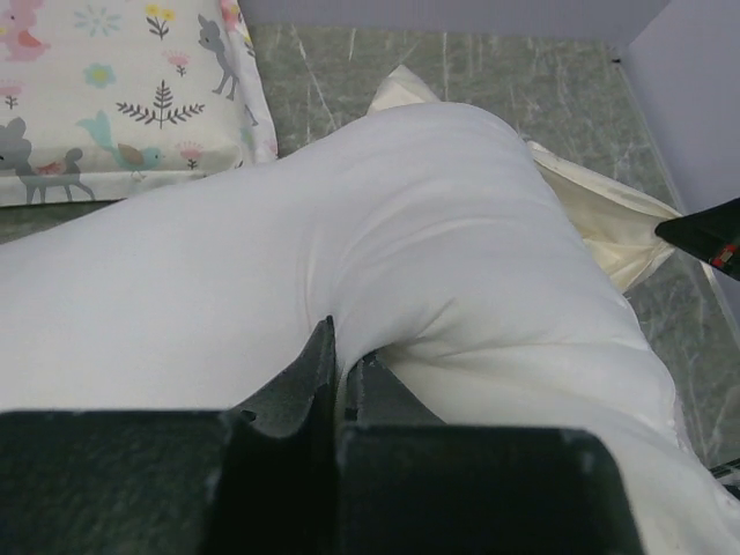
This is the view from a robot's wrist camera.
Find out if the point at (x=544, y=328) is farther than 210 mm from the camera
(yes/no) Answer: No.
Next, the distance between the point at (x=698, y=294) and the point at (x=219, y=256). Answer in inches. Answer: Around 29.4 in.
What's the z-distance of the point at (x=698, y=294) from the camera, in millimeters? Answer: Around 678 mm.
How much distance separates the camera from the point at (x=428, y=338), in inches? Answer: Around 5.5 in.
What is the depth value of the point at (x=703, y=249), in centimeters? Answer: Around 42.1 cm.
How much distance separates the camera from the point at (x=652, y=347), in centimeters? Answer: Around 62.1 cm.
